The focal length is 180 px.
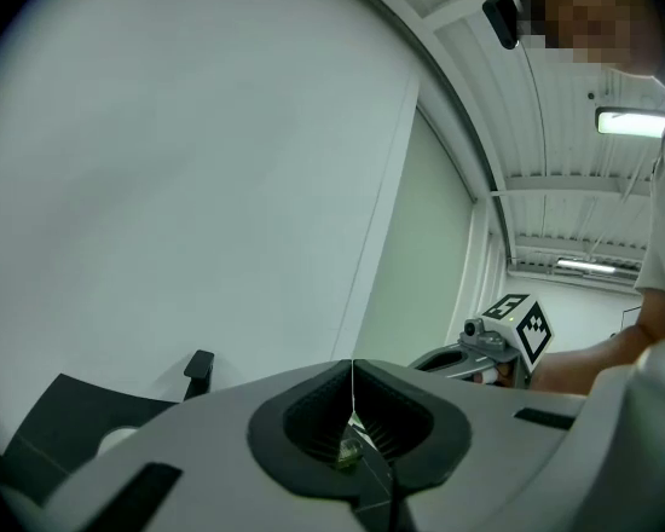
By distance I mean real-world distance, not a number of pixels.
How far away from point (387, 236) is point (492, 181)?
6.607ft

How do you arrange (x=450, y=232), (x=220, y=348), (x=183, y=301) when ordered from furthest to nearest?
(x=450, y=232), (x=220, y=348), (x=183, y=301)

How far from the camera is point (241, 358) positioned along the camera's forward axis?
1.409 ft

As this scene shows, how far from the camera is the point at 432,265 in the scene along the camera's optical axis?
125.7cm

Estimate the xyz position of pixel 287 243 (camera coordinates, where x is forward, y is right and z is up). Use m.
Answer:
(0.484, -0.121, 0.060)

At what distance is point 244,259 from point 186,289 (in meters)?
0.152

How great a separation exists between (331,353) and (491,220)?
9.482 ft

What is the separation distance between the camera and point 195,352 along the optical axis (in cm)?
36.5

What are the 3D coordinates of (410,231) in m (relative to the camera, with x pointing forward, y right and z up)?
(1.049, 0.475, 0.216)

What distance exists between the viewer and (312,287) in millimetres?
537

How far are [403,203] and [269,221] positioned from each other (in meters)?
0.822

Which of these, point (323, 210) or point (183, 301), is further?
point (323, 210)

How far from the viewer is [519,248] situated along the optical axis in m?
2.579

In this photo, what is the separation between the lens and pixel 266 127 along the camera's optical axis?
418mm

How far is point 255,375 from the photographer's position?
0.450 m

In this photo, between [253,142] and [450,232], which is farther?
[450,232]

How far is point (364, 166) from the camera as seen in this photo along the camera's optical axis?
0.606 m

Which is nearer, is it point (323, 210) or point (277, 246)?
point (277, 246)

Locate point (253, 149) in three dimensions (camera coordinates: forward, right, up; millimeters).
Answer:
(409, -205, 296)

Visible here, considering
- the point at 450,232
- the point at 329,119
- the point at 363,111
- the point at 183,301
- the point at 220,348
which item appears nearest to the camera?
the point at 183,301

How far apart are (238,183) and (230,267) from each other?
0.204 meters

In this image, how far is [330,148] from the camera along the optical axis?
20.74 inches

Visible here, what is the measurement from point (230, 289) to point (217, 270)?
0.181 ft
